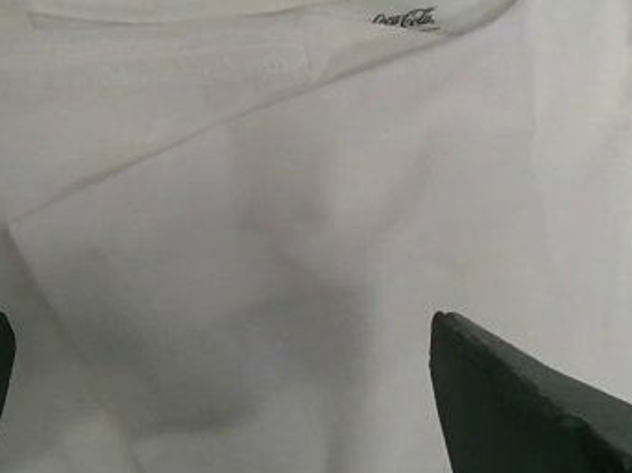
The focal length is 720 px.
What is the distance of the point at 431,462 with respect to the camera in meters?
0.21

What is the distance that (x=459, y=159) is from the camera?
0.20 meters

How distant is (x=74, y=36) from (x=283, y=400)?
0.10 metres

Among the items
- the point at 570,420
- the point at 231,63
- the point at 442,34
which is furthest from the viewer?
the point at 442,34

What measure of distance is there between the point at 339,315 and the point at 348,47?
2.71 inches

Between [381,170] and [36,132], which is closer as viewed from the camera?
[36,132]

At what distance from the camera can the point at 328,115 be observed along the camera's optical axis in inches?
7.13

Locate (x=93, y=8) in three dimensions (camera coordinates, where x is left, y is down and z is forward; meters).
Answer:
(0.050, -0.051, 0.155)

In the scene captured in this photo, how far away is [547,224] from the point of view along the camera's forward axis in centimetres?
21.9

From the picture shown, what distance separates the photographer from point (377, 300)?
19.5cm

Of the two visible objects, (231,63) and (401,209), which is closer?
(231,63)

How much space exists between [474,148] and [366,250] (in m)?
0.04

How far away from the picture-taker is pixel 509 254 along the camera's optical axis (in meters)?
0.21

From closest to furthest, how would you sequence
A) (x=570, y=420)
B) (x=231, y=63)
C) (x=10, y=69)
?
(x=570, y=420) < (x=10, y=69) < (x=231, y=63)

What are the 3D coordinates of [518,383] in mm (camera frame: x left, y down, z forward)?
(-28, 21, 105)

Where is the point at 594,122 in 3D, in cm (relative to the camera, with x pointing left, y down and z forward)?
(-8.3, -3.4, 22.0)

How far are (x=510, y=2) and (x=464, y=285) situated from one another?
8.0 centimetres

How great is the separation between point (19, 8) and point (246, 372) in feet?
0.33

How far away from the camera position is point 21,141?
0.501ft

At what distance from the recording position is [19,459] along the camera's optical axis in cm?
16.5

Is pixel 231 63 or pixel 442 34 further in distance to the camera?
pixel 442 34

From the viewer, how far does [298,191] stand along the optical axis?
18.0 centimetres
